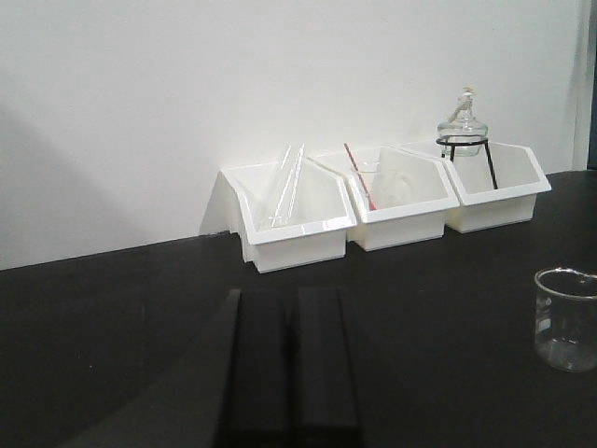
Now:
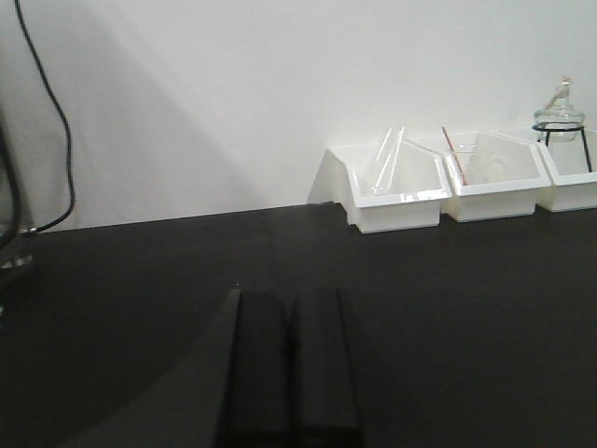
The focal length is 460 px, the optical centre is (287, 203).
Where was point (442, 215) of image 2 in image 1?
[349, 243]
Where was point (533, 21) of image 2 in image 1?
[430, 29]
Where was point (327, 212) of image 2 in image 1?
[222, 245]
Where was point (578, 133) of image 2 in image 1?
[482, 146]
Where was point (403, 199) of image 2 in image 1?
[304, 230]
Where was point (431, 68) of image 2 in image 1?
[329, 79]
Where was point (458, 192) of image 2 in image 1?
[364, 219]
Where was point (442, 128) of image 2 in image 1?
[344, 144]
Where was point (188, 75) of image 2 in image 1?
[37, 87]
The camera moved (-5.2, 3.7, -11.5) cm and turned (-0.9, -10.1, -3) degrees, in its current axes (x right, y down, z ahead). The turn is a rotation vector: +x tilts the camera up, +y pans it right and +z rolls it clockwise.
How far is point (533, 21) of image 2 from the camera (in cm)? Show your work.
Match in image 1: (430, 29)
Lens distortion: small
With the camera's turn undone = (430, 29) rotated by (0.9, 10.1, 3) degrees = (537, 17)
Disparity in x = 537 - 533 = 4 px, too small to triangulate
Depth by eye ≈ 88.2 cm
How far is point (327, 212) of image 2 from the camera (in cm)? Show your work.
Match in image 1: (222, 245)
Lens distortion: small
With the camera's turn undone = (222, 245) rotated by (0.9, 10.1, 3) degrees = (302, 236)
Disparity in x = 302 - 327 = -25 px
Pixels from centre = 302 - 287 = 15 px
Depth = (focal length * move right - pixels from centre * move ahead) / disparity = (460 * (-5.2) - 15 * (-11.5)) / (-25) = (-2392 - (-172.5)) / (-25) = -2219.5 / (-25) = 88.8 cm
